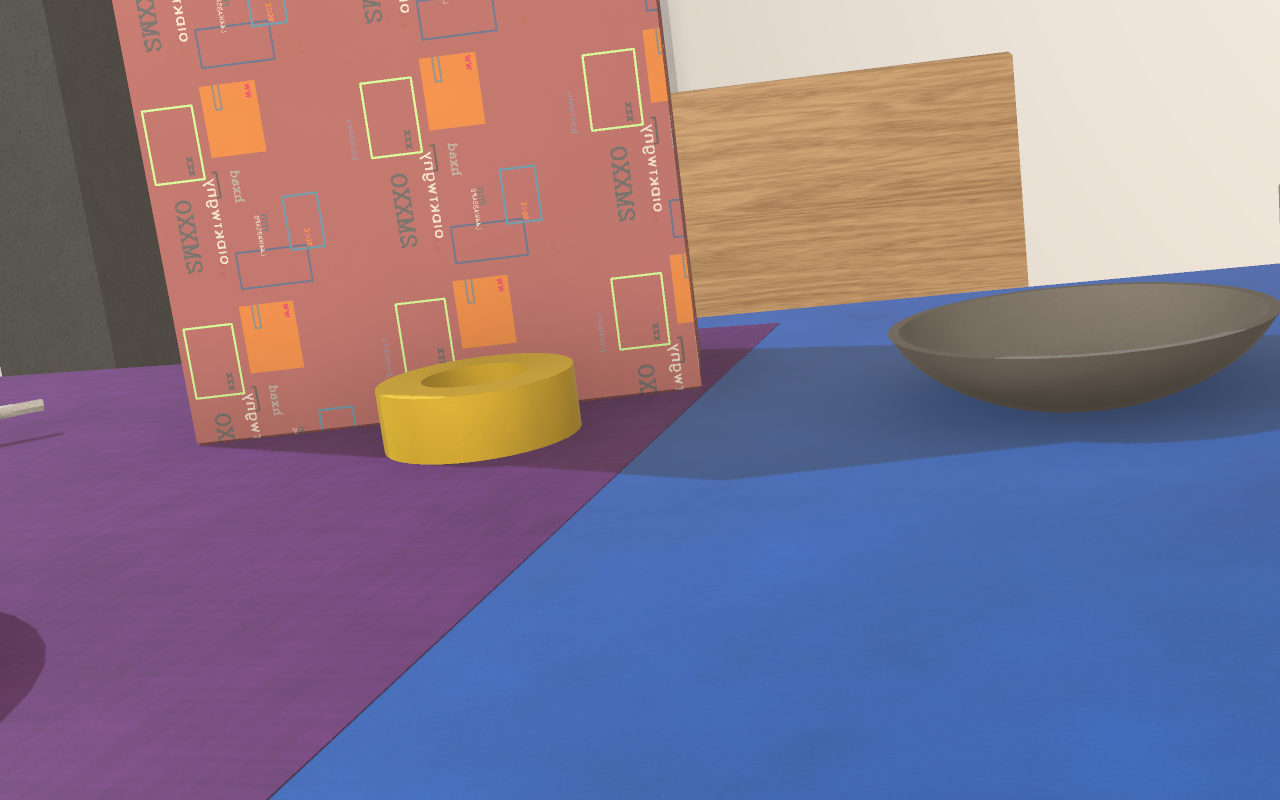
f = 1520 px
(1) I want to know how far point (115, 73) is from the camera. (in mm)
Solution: The camera is 3362 mm from point (115, 73).
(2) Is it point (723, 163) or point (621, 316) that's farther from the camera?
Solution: Point (723, 163) is further away.
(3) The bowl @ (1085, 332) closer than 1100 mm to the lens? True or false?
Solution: true
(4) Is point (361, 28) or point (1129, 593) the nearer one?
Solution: Point (1129, 593) is in front.
